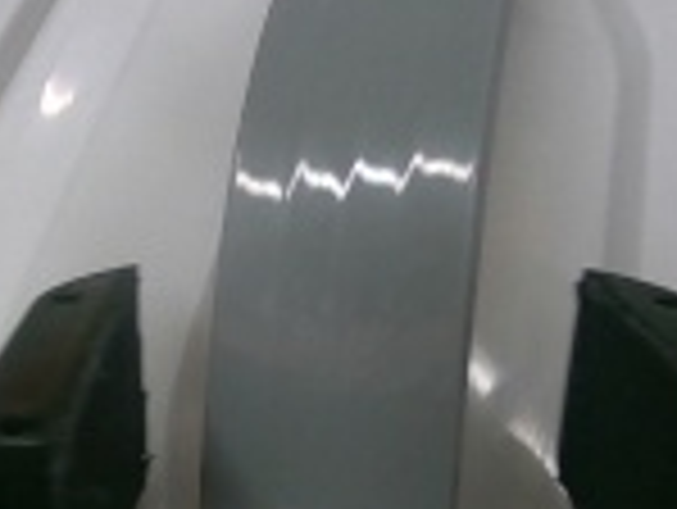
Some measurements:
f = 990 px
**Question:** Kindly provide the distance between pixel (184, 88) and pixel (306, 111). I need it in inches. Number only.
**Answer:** 2.5

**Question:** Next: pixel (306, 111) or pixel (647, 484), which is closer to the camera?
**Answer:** pixel (647, 484)

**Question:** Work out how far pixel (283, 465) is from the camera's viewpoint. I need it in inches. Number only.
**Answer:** 3.9

